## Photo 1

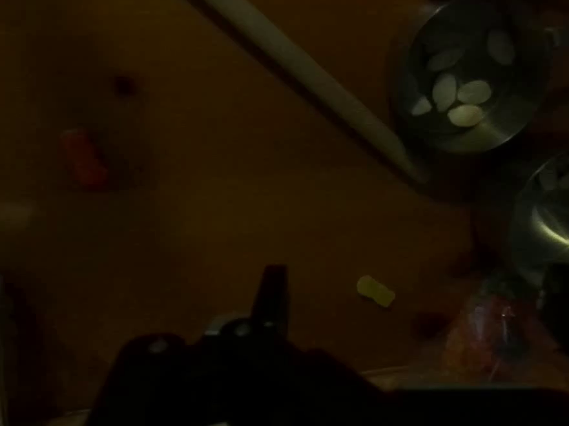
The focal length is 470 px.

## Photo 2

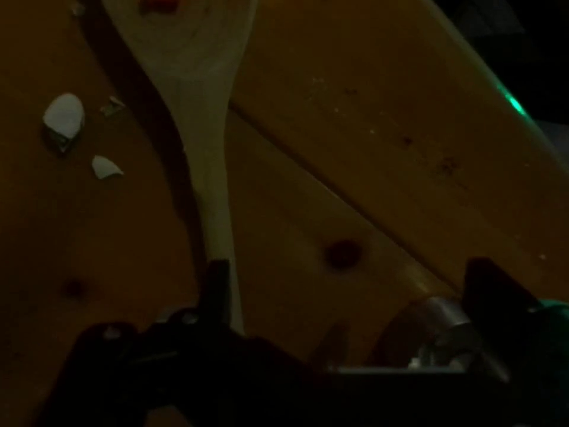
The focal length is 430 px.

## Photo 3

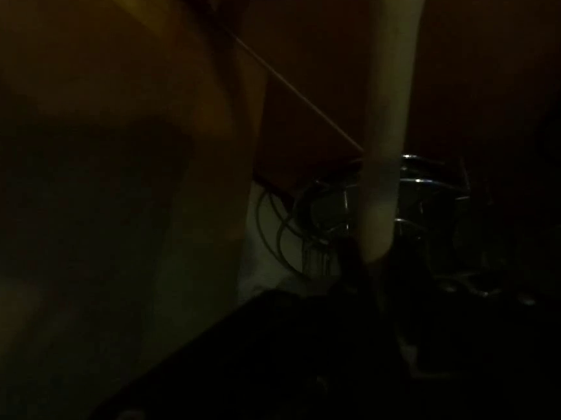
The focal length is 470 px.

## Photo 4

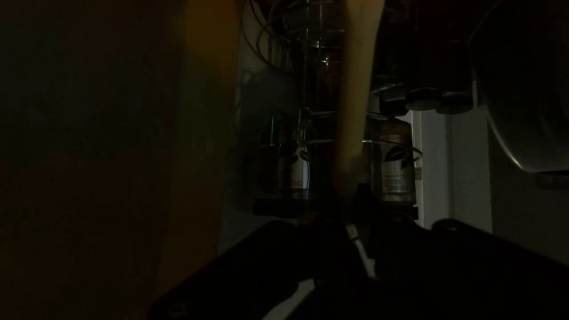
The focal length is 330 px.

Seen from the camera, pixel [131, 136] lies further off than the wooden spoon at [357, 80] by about thirty-three millimetres.
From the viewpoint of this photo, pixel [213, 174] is two hundred five millimetres away.
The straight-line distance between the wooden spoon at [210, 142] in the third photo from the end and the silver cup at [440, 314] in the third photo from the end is one hundred forty-two millimetres.
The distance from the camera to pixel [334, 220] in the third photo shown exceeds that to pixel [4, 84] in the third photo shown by two hundred twenty-six millimetres.
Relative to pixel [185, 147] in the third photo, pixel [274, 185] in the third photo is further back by one hundred sixty-eight millimetres.
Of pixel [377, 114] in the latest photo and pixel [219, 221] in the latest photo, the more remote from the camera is pixel [377, 114] in the latest photo.
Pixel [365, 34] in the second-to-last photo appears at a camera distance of two hundred sixty-seven millimetres.
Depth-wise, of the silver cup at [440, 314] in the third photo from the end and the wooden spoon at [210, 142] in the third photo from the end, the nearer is the wooden spoon.
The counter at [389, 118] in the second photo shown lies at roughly one hundred ninety-two millimetres from the camera.
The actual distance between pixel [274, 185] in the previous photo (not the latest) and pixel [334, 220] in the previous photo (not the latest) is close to fifty-seven millimetres.
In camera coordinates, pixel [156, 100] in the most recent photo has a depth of one hundred sixty-eight millimetres.
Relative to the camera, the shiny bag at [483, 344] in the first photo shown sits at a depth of two hundred seventy-four millimetres.
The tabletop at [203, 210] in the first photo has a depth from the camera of two hundred sixty-four millimetres.
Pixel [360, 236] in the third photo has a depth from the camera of one hundred fifty-two millimetres.
